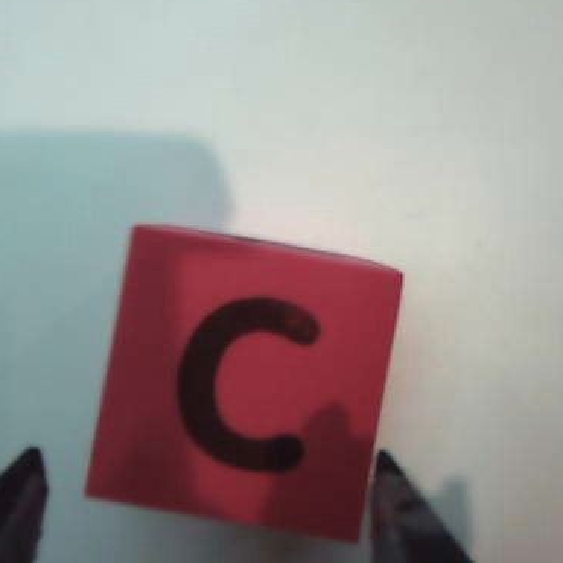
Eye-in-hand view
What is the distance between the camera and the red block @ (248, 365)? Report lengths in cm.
12.3 cm
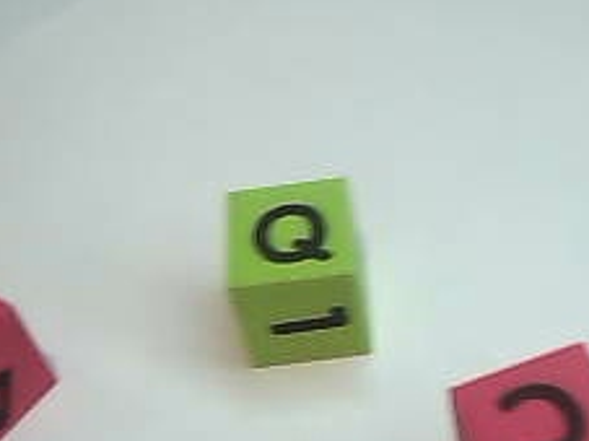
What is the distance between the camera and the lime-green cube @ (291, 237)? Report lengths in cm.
45.2 cm
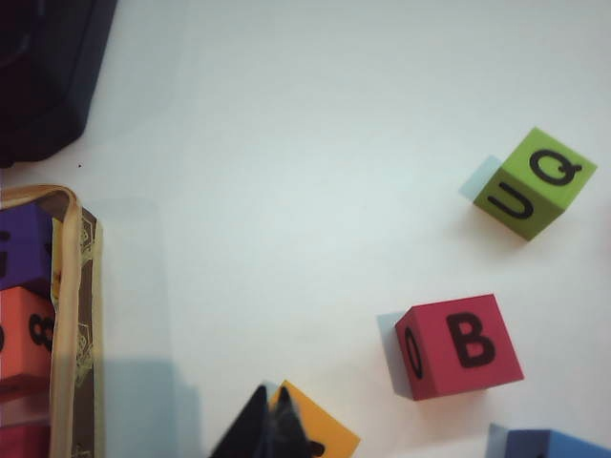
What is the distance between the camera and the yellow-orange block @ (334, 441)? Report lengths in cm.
22.0 cm
